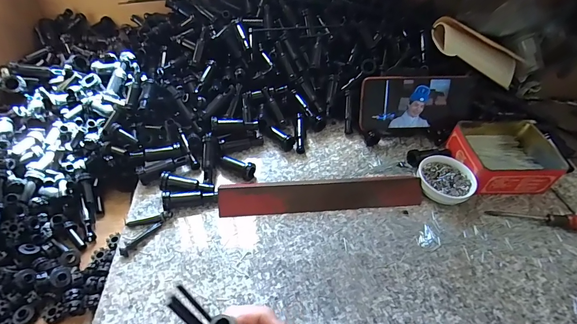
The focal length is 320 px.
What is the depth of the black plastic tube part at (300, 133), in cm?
48.3
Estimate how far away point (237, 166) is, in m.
0.419
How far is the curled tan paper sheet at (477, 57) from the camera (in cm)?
56.0
